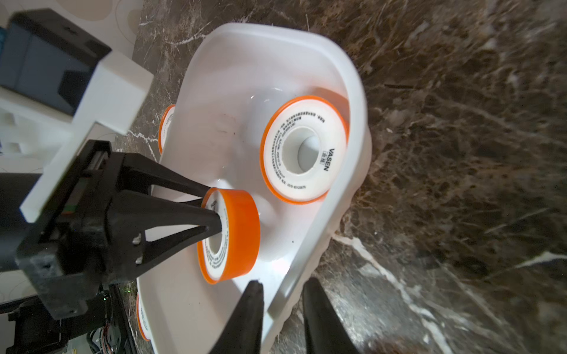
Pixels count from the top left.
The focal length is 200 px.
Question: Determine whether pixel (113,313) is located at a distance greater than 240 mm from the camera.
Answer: yep

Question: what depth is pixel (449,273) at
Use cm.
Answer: Close to 10.8 cm.

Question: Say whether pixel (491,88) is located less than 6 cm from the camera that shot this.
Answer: nope

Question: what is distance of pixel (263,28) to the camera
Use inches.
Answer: It's roughly 4.5 in from the lens.

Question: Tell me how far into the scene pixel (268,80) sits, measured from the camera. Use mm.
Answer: Somewhere near 177 mm.

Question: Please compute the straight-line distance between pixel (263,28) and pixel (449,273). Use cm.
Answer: Somewhere around 16.5 cm.

